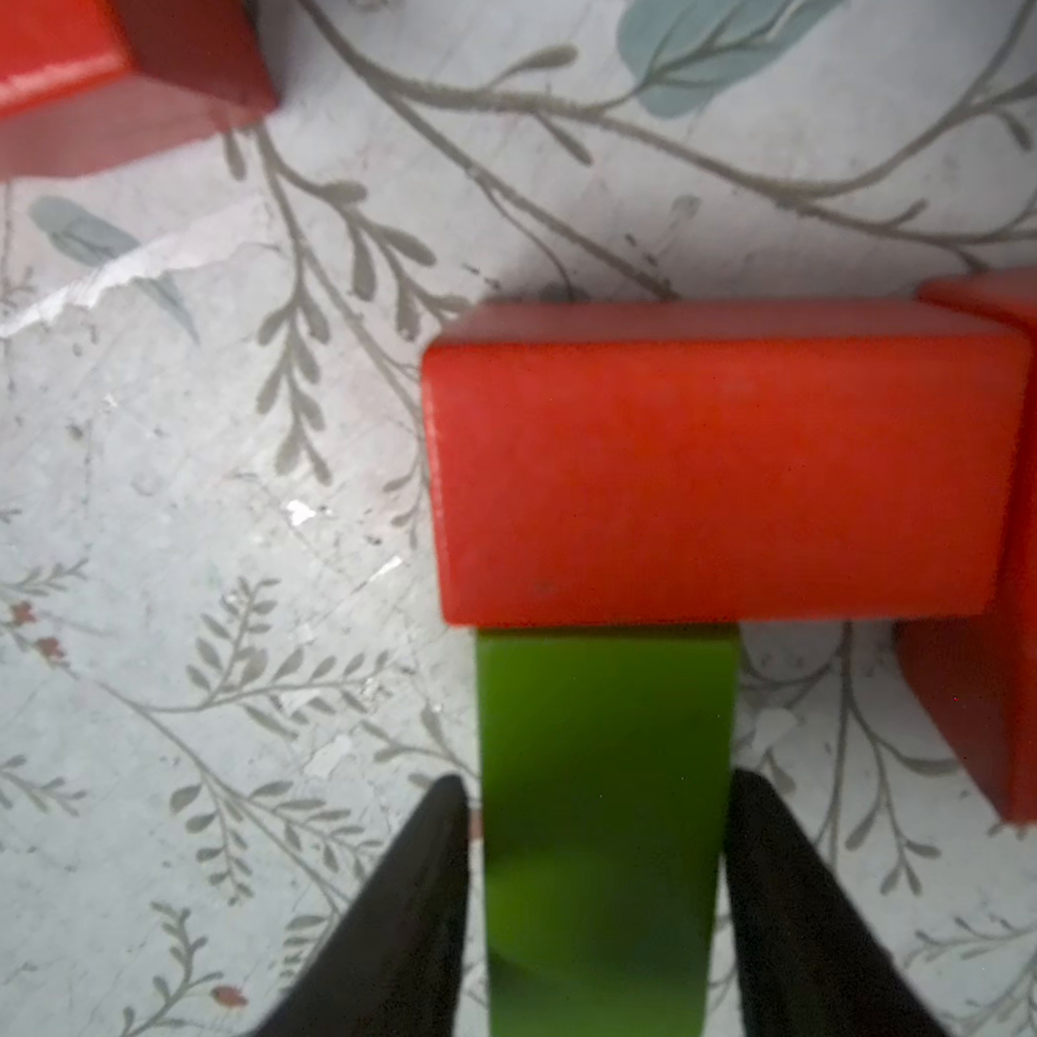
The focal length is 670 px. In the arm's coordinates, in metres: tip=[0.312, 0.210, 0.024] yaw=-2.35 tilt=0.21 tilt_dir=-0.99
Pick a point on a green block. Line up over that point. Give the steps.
Green block: at (605, 712)
Going straight down, the gripper lands at: (609, 815)
Error right in the image ~ -0.001 m
Error up in the image ~ 0.027 m
Image right, in the arm's axes = (cos(yaw), sin(yaw)) = (cos(-2.35), sin(-2.35)) = (-0.703, -0.711)
Image up, in the arm's axes = (-sin(yaw), cos(yaw)) = (0.711, -0.703)
Move = error right * image right + error up * image up = -0.001 * (-0.703, -0.711) + 0.027 * (0.711, -0.703) = (0.020, -0.018) m
New position = tip + move = (0.312, 0.210) + (0.020, -0.018) = (0.332, 0.192) m
Distance to move = sqrt(0.020**2 + (-0.018)**2) = 0.027 m
Lined up before moving (within 0.02 m)? 0.027 >= 0.02, so no
